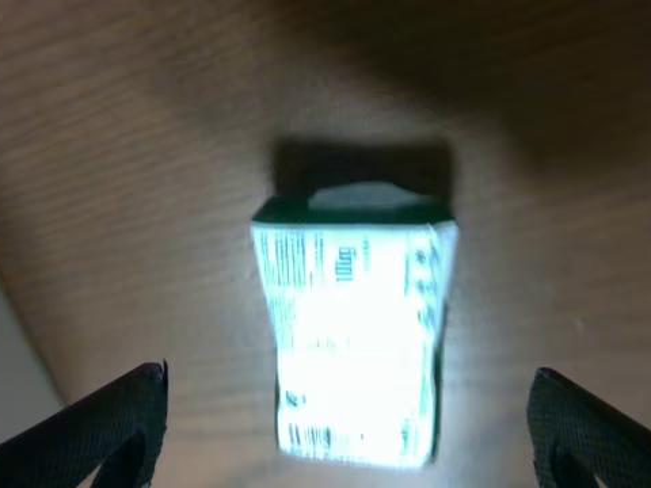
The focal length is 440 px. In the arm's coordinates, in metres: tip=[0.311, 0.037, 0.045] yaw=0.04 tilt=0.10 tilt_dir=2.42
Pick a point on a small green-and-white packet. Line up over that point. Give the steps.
Small green-and-white packet: pixel (353, 332)
Spot straight below the gripper: (354, 329)
Gap right in the image ≈ 0.000 m
Gap up in the image ≈ -0.001 m
Image right, in the arm's axes = (cos(yaw), sin(yaw)) = (cos(0.04), sin(0.04)) = (0.999, 0.040)
Image up, in the arm's axes = (-sin(yaw), cos(yaw)) = (-0.040, 0.999)
Move = gap right · image right + gap up · image up = 0.000 · (0.999, 0.040) + (-0.001) · (-0.040, 0.999) = (0.000, -0.001) m
Goal = tip + move = (0.311, 0.037) + (0.000, -0.001) = (0.311, 0.036) m
Distance to move = √(0.000² + (-0.001)²) = 0.001 m
Lined up before the move (within 0.02 m)? 0.001 < 0.02, so yes
